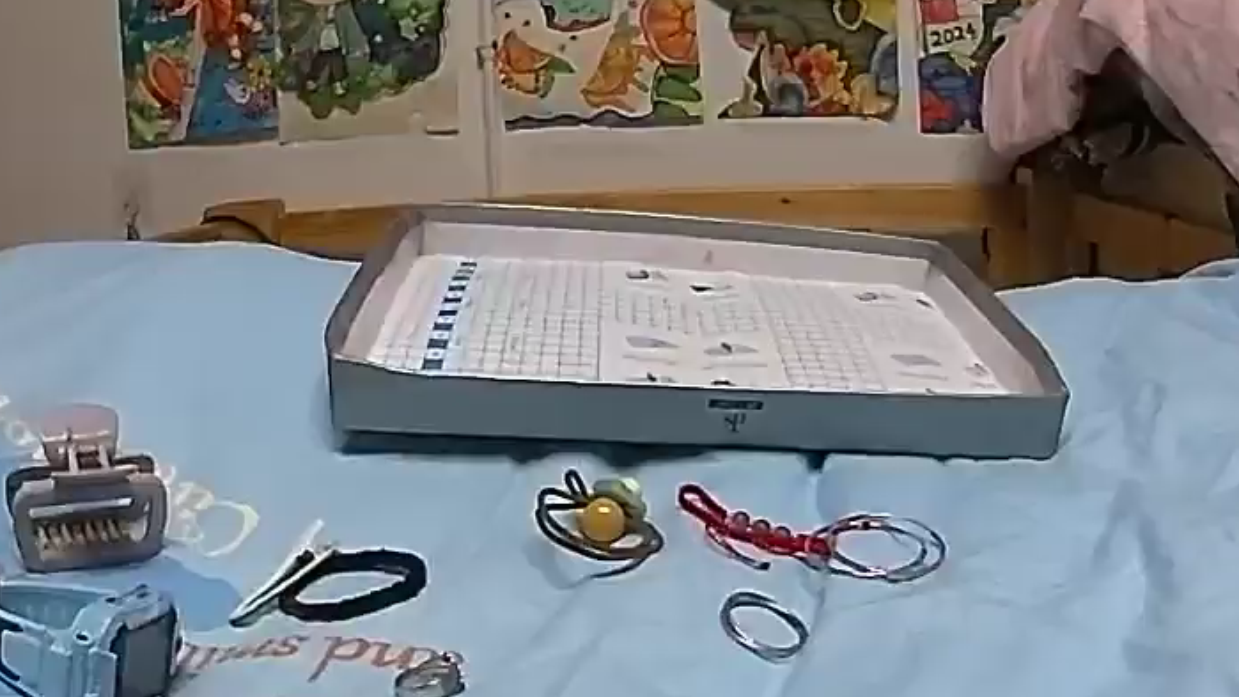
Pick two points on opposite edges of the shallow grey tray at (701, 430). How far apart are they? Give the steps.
Physical size ≈ 37.5 cm
Edge pixels: (328, 324), (1027, 335)
Size in pixels = √((1027 - 328)² + (335 - 324)²) = 699 px
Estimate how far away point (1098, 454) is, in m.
0.463
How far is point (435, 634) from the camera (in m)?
0.349
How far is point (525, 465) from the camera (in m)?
0.491
